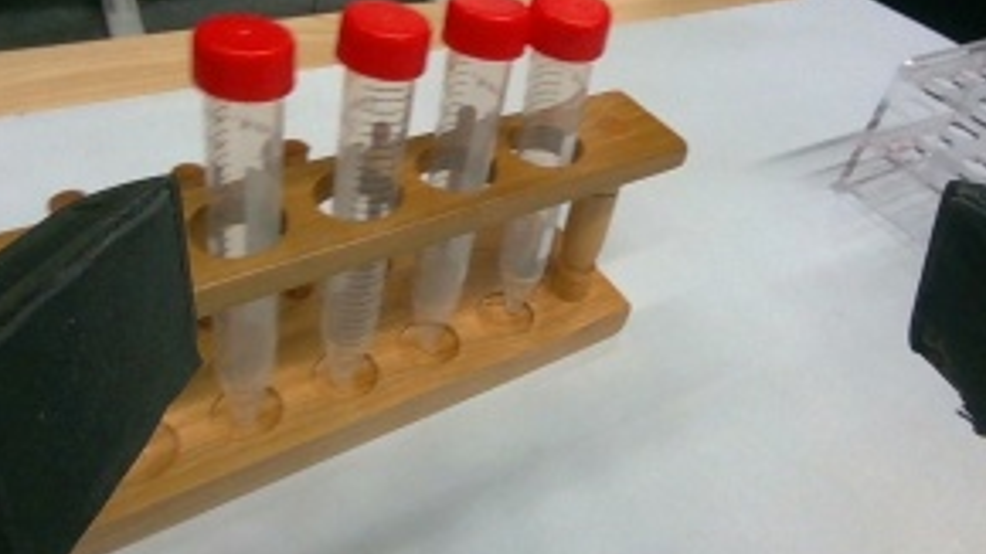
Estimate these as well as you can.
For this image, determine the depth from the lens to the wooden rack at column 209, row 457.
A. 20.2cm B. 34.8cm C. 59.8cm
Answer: A
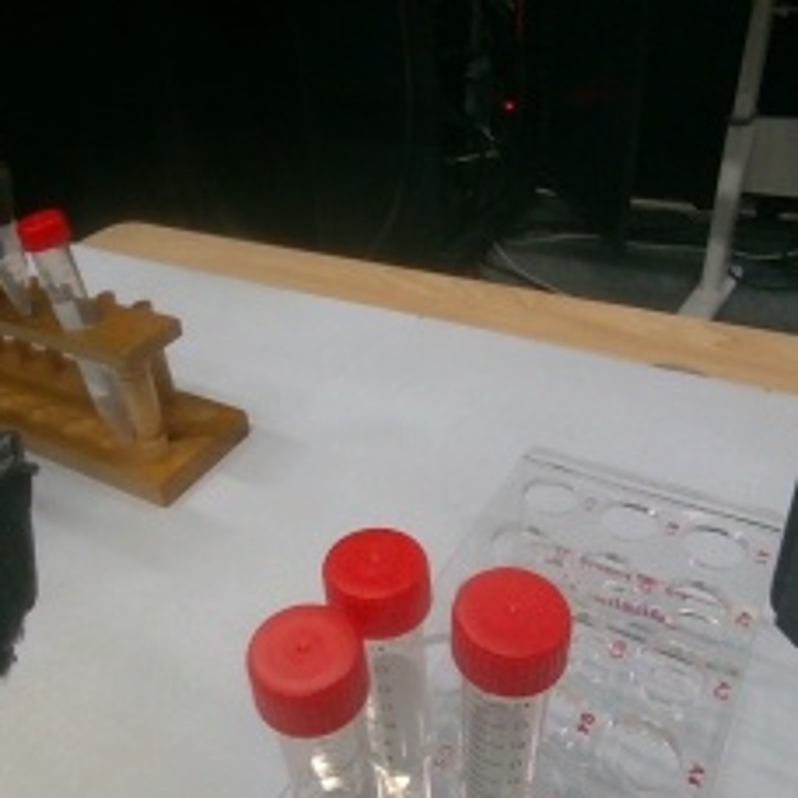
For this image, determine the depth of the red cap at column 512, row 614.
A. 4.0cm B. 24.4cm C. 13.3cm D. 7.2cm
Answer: C
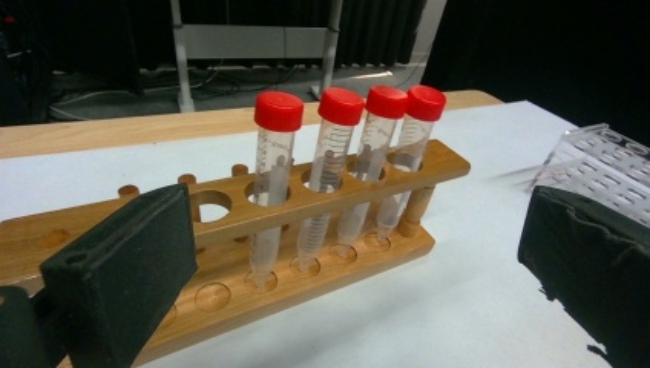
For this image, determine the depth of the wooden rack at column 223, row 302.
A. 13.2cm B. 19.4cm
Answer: B
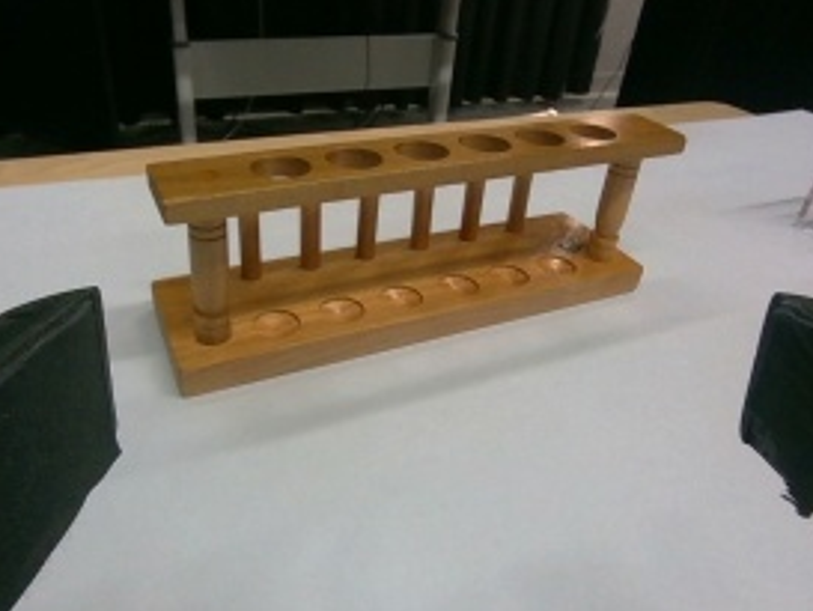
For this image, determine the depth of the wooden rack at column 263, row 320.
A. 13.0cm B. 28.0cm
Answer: B
